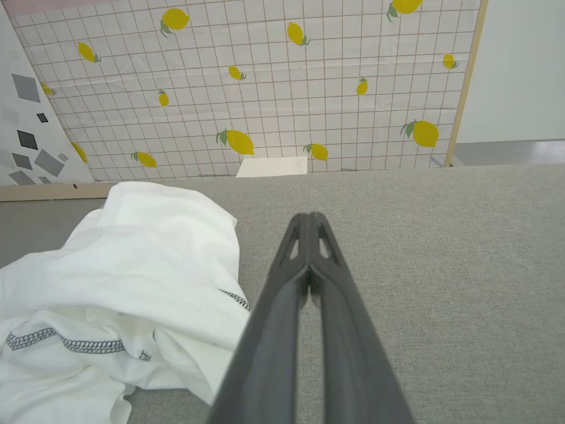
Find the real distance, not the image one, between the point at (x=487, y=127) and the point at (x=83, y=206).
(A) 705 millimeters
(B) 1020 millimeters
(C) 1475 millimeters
C
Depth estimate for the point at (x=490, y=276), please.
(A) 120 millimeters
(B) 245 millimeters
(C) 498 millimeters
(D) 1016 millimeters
B
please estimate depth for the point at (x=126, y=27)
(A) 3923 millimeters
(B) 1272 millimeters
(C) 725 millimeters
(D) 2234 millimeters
C
